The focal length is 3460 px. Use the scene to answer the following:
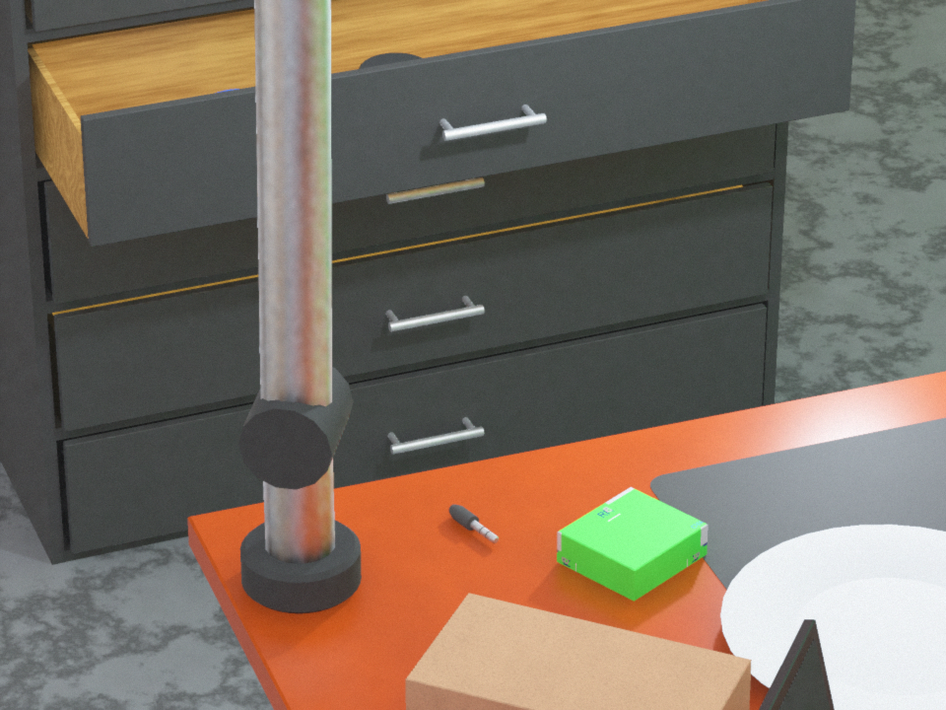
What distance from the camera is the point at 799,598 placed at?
8.568 feet

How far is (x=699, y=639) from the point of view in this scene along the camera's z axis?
2.577 metres

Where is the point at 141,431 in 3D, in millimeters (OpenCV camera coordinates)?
(-375, 86, 3915)

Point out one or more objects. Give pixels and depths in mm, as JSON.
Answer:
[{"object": "box", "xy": [632, 543], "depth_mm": 2634}]

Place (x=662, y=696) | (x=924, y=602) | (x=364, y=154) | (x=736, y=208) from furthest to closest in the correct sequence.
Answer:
(x=736, y=208), (x=364, y=154), (x=924, y=602), (x=662, y=696)

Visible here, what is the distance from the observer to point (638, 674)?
2445 millimetres

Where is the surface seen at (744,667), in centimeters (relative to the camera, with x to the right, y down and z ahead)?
(19.2, 22.1, 245.2)

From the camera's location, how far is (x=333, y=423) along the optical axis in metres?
2.543

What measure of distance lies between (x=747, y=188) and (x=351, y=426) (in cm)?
54.2

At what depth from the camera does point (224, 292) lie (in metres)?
3.865

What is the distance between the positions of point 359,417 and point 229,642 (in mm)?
332

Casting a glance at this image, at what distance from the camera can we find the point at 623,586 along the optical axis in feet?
8.593

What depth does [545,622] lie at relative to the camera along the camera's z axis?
2.499 metres

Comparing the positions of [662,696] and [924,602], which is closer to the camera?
[662,696]

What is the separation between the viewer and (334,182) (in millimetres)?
3635

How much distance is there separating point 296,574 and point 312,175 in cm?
32.8

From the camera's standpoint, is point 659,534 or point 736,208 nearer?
point 659,534

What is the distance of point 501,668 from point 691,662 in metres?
0.135
